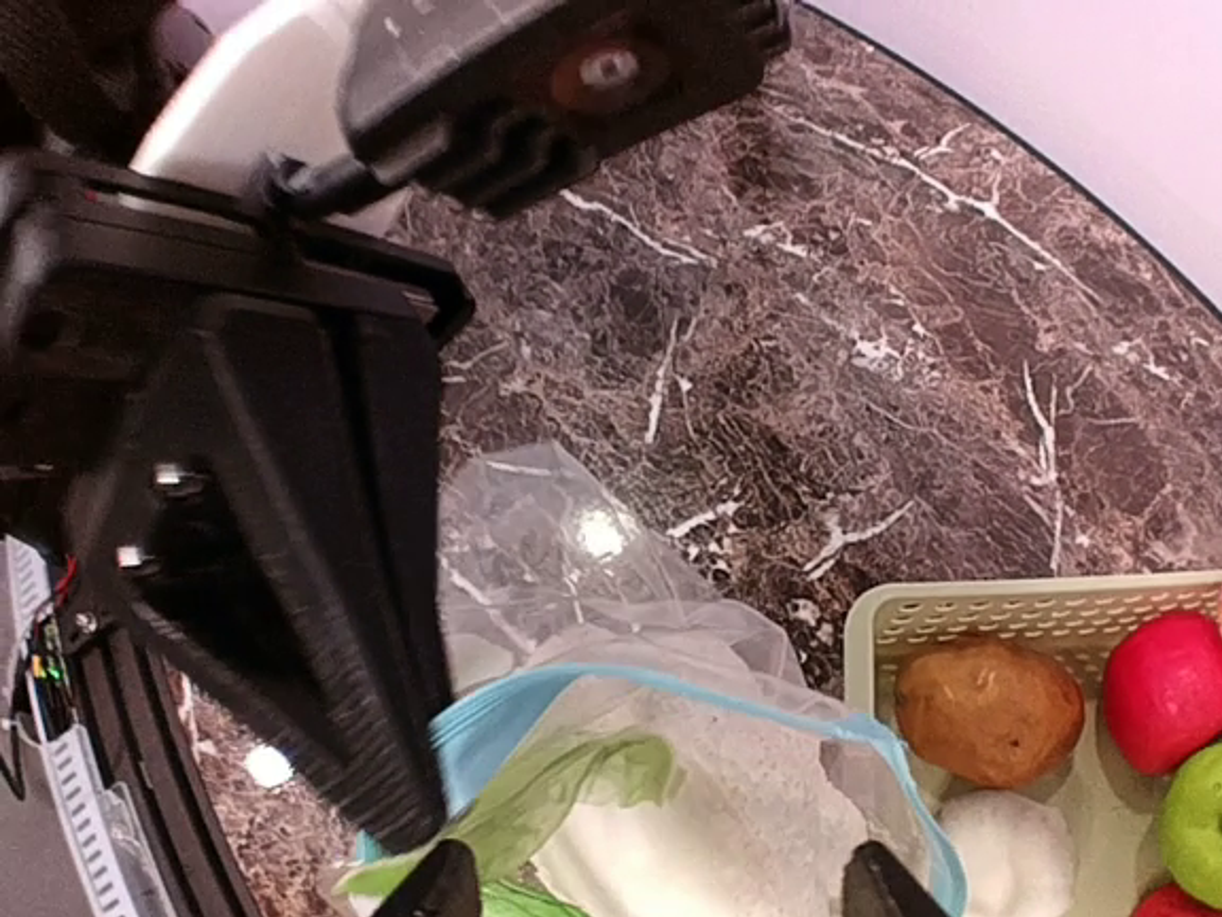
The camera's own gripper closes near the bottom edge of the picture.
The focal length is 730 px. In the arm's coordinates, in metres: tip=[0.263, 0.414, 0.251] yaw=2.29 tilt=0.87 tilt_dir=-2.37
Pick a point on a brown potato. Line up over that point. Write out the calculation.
Brown potato: pixel (987, 710)
Where the gripper would land: (699, 836)
Gap right in the image ≈ 0.119 m
Gap up in the image ≈ 0.045 m
Image right, in the arm's axes = (cos(yaw), sin(yaw)) = (cos(2.29), sin(2.29)) = (-0.659, 0.752)
Image up, in the arm's axes = (-sin(yaw), cos(yaw)) = (-0.752, -0.659)
Move = gap right · image right + gap up · image up = 0.119 · (-0.659, 0.752) + 0.045 · (-0.752, -0.659) = (-0.112, 0.060) m
New position = tip + move = (0.263, 0.414) + (-0.112, 0.060) = (0.151, 0.474) m
Distance to move = √((-0.112)² + 0.060²) = 0.127 m
Lined up before the move (within 0.02 m)? 0.127 ≥ 0.02, so no
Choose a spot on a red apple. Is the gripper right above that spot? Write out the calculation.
Red apple: pixel (1176, 690)
Where the gripper would land: (699, 836)
Gap right in the image ≈ 0.205 m
Gap up in the image ≈ 0.040 m
Image right, in the arm's axes = (cos(yaw), sin(yaw)) = (cos(2.29), sin(2.29)) = (-0.659, 0.752)
Image up, in the arm's axes = (-sin(yaw), cos(yaw)) = (-0.752, -0.659)
Move = gap right · image right + gap up · image up = 0.205 · (-0.659, 0.752) + 0.040 · (-0.752, -0.659) = (-0.165, 0.128) m
New position = tip + move = (0.263, 0.414) + (-0.165, 0.128) = (0.098, 0.542) m
Distance to move = √((-0.165)² + 0.128²) = 0.209 m
Lined up (within 0.02 m)? 0.209 ≥ 0.02, so no
